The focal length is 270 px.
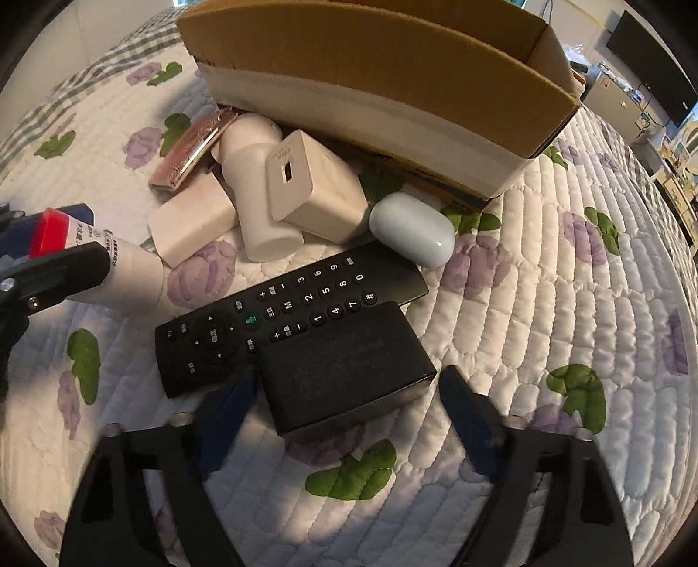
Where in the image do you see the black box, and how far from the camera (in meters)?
(347, 371), 0.097 meters

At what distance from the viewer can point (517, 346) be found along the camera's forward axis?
119 mm

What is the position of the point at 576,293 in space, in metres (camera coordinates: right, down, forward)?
(0.133, 0.001, 0.115)

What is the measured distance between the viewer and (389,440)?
4.47 inches

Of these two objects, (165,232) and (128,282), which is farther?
(165,232)

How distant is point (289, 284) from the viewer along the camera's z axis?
0.434 feet

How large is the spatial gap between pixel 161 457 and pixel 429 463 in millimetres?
114

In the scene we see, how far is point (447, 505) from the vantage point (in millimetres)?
90

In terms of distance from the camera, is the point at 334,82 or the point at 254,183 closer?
the point at 334,82

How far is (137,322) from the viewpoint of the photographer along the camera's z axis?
0.394ft

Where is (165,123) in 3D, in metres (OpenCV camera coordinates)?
(-0.162, -0.150, 0.161)

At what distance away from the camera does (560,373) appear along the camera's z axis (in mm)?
101

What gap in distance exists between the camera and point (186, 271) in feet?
0.447

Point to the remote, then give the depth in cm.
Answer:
(287, 313), 12.6 cm

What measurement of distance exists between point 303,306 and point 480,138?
0.114m

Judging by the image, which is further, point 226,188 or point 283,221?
point 226,188

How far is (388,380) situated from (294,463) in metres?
0.065

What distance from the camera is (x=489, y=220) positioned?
0.150 meters

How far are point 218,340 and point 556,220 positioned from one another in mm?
219
